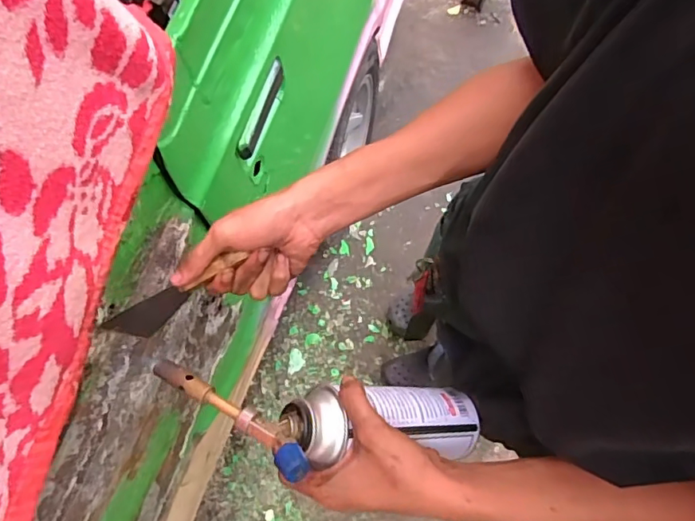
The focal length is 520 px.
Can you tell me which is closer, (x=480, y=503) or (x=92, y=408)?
(x=480, y=503)

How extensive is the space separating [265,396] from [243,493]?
23.9 centimetres

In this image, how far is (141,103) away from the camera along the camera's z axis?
384mm

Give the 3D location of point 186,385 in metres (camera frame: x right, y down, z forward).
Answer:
(-0.123, 0.096, 0.394)

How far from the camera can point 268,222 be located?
0.41 m

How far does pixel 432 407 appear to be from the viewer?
0.45 m

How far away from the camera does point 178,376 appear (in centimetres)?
39.8

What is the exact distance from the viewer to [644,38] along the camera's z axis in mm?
248

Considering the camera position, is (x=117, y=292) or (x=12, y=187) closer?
(x=12, y=187)

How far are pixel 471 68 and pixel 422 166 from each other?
133.4 cm

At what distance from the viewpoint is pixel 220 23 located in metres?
0.48

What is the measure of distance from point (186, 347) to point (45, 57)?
38.0cm

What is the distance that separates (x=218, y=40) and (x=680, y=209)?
414 mm

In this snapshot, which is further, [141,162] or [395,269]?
[395,269]

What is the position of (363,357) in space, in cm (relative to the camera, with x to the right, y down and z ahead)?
(4.3, 25.6, 136.4)

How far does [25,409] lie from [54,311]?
3.08 inches

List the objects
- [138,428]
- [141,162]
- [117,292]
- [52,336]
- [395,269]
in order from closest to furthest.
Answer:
[52,336], [141,162], [117,292], [138,428], [395,269]

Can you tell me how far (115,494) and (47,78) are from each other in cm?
42.4

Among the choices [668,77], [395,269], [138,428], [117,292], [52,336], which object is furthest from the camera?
[395,269]

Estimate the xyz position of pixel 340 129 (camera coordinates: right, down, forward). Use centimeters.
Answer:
(-1.3, -25.9, 101.8)

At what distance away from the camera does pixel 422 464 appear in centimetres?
36.3

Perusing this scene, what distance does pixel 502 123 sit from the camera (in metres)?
0.42

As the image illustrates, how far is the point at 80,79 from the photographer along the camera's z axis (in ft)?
1.07
